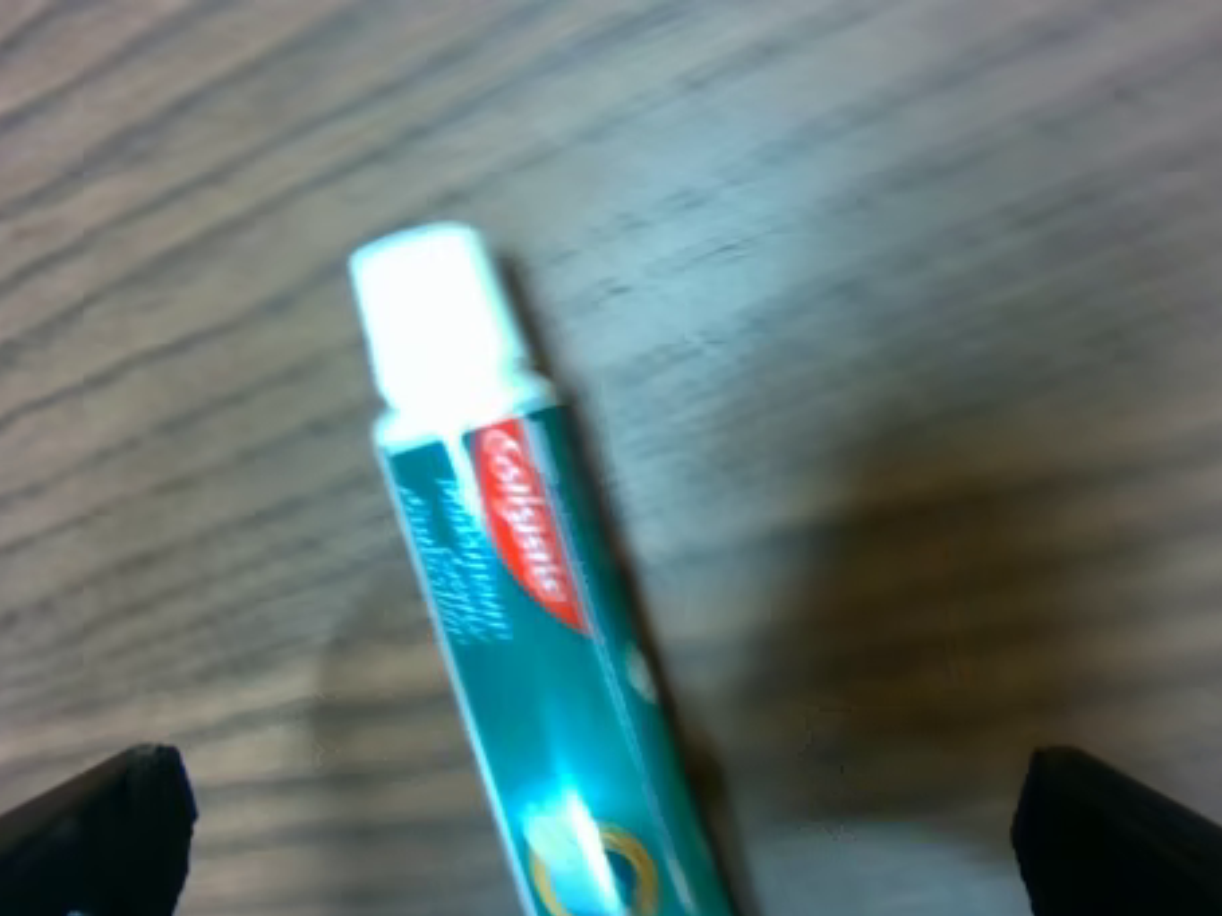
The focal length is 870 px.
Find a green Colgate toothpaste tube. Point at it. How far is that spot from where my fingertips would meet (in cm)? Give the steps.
Where the fingertips would meet: pixel (589, 800), depth ≈ 9.5 cm
Green Colgate toothpaste tube: pixel (627, 898), depth ≈ 9.8 cm
Ahead = object depth - fingertip depth = 9.8 - 9.5 = 0.3 cm
Right of the fingertips ≈ 0.4 cm
Down from the fingertips ≈ 1.2 cm
Distance = √(ahead² + right² + down²) = √(0.3² + 0.4² + 1.2²) = 1.3 cm
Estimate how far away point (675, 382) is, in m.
0.110
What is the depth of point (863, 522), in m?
0.107
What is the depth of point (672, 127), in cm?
10.8
